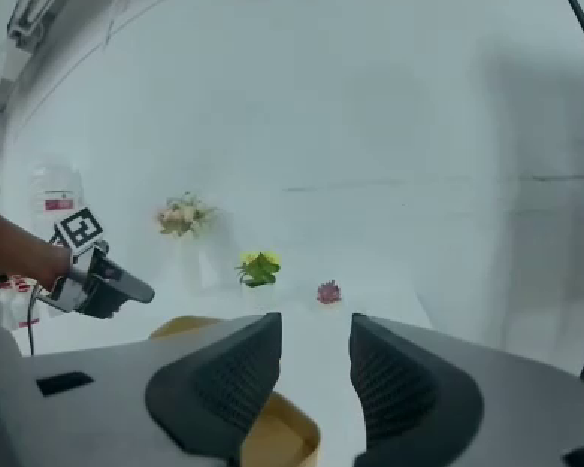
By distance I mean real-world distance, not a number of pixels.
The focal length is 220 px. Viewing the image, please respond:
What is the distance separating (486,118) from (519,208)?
0.276 metres

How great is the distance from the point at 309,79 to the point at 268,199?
39.2cm

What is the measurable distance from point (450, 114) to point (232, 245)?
77.7 centimetres

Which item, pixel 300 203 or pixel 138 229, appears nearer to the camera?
pixel 300 203

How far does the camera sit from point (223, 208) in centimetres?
73.7

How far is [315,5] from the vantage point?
0.534 meters

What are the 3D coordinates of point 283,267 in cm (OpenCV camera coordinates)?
(-2.8, 10.6, 69.8)

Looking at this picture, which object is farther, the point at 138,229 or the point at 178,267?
the point at 138,229

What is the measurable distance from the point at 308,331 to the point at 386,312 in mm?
193

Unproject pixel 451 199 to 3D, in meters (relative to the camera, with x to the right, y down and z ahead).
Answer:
(0.430, -0.083, 0.516)

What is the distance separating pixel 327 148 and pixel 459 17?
63.7 cm

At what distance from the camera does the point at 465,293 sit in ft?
1.763

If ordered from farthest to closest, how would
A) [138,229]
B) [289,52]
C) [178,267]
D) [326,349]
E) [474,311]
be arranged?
[138,229] → [178,267] → [289,52] → [474,311] → [326,349]

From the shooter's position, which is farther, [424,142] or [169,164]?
[169,164]

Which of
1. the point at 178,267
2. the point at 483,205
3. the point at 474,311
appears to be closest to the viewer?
the point at 483,205

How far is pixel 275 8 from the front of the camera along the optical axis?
22.78 inches

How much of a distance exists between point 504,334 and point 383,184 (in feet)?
2.042

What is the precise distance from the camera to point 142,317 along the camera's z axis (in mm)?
962

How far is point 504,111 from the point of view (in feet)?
1.372

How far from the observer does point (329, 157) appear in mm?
604

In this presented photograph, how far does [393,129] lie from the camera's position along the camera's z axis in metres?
0.536

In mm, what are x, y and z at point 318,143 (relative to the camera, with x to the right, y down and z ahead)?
(74, -256, 608)

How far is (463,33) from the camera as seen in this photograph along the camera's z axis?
0.406 metres
